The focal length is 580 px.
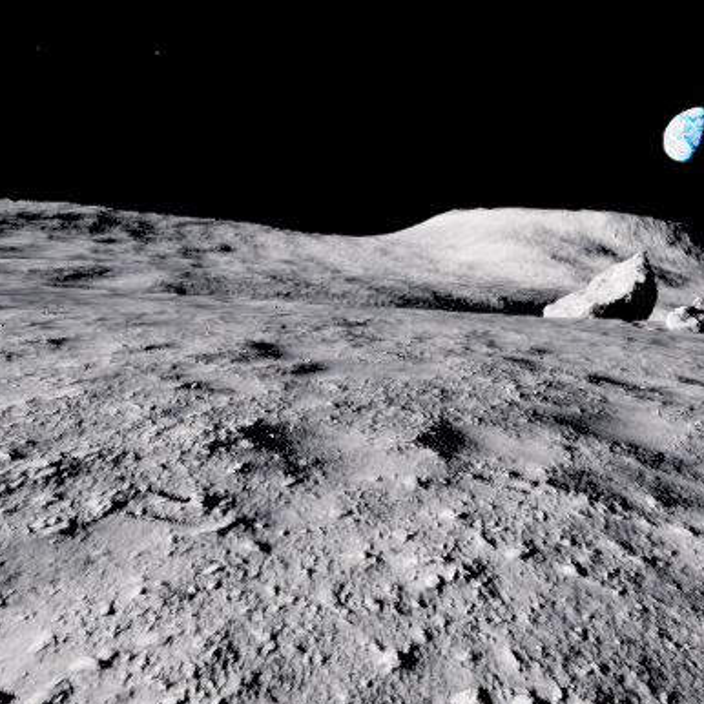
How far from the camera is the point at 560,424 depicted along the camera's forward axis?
4.11 metres

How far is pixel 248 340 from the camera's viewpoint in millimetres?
7764

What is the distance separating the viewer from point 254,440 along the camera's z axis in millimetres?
3364

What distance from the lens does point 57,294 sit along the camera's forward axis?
14.8 meters

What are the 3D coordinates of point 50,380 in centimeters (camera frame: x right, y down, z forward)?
(-221, 17, 461)

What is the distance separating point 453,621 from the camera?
1.83 m

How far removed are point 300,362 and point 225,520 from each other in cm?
370

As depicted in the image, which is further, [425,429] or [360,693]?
[425,429]

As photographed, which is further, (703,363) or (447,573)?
(703,363)

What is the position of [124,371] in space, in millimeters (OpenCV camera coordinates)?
(-1834, 119, 5047)

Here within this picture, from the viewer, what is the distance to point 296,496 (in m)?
2.65

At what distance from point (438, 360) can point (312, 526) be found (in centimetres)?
454

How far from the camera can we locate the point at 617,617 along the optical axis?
184cm

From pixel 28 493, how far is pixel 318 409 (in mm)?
1837

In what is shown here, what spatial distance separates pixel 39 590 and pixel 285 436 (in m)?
1.59

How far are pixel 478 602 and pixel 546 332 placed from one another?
10.3 meters

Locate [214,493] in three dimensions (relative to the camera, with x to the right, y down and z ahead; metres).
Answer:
(-0.57, 0.58, 2.68)

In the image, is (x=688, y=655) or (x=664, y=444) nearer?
(x=688, y=655)

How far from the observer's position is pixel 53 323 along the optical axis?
8.19 meters

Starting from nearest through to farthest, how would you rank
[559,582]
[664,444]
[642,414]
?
[559,582], [664,444], [642,414]

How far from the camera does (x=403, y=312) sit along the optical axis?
1561cm

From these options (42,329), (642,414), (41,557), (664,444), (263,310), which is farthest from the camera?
(263,310)

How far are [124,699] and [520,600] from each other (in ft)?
3.66
